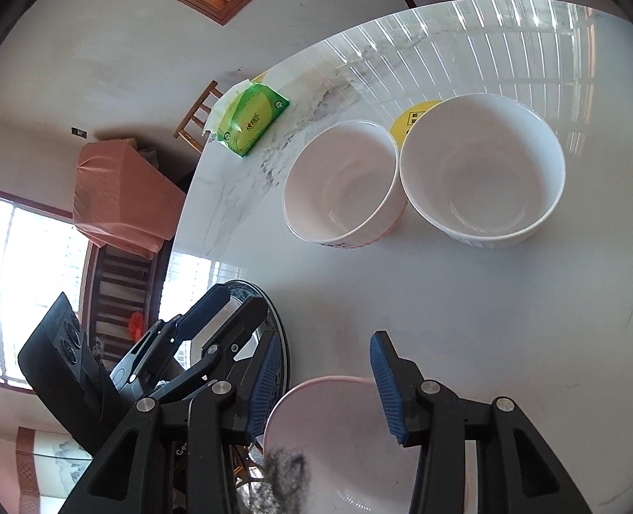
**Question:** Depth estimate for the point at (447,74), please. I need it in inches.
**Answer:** Estimated at 8.9 in.

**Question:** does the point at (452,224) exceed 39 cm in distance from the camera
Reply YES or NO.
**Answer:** NO

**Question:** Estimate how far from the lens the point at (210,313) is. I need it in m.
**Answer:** Estimated at 0.200 m.

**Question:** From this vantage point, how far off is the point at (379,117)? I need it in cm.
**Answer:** Approximately 27.7 cm.

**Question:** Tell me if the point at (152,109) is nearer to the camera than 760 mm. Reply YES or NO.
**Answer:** NO

